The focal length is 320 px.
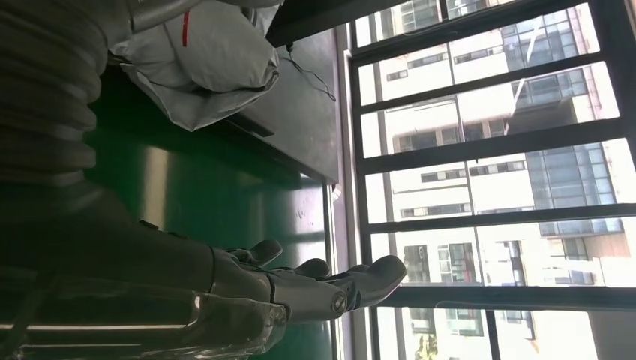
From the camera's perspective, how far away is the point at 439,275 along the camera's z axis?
2592mm

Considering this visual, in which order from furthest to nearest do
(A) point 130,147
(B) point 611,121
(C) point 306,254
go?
(B) point 611,121 → (C) point 306,254 → (A) point 130,147

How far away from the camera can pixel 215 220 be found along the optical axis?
45.6 centimetres

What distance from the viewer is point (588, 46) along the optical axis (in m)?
2.236

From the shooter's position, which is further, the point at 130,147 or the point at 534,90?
the point at 534,90

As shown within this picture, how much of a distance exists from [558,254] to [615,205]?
0.454m

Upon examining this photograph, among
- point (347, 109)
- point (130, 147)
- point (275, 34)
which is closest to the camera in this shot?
point (130, 147)

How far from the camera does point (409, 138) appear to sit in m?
2.891

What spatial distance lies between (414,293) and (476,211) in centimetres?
82.1

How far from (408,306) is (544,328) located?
0.918 metres

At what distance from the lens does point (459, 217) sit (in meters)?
2.560

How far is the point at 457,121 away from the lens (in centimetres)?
267.2

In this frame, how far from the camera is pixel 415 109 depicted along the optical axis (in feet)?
9.500

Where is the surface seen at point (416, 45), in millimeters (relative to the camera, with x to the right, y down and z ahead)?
(919, -1282, 2966)

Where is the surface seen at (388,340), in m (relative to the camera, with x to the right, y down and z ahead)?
(0.574, 1.267, 2.595)

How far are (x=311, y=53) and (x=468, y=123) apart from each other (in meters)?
2.279

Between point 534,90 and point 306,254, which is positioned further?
point 534,90

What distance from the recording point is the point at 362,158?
3.092m

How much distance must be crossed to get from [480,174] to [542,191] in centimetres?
42.6

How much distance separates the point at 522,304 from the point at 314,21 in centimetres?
253.3

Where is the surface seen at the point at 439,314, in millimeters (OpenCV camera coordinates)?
(966, 1027, 2525)

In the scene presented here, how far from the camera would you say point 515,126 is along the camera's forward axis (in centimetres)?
242.2

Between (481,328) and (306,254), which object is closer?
(306,254)
